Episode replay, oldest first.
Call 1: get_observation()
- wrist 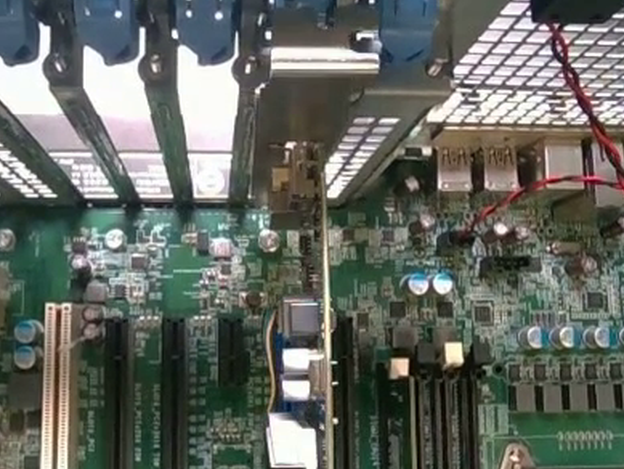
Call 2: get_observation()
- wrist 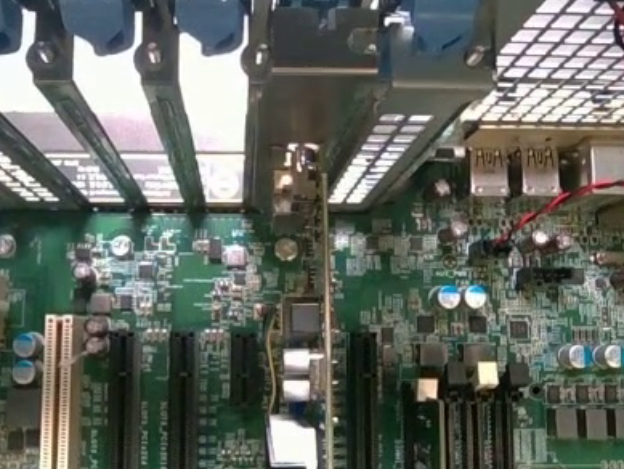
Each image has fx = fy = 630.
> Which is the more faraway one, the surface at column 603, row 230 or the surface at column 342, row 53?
That would be the surface at column 603, row 230.
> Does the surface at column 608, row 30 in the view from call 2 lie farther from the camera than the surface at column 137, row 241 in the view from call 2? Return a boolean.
false
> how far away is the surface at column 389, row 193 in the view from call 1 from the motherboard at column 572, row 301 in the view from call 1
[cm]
Roughly 8.4 centimeters in a straight line.
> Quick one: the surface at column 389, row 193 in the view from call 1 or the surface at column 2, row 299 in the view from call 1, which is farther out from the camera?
The surface at column 389, row 193 in the view from call 1 is the more distant one.
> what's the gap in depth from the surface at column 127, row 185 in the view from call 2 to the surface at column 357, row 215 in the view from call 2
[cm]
Just about 3.7 centimeters.
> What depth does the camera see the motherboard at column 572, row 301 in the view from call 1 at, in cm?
About 25.8 centimeters from the camera.
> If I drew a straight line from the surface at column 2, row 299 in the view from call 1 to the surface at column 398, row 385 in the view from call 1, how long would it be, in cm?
15.0 centimeters
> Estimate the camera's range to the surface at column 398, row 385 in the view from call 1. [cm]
Roughly 24.0 centimeters from the viewpoint.
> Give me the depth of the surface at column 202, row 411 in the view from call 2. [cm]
I'd say 21.3 centimeters.
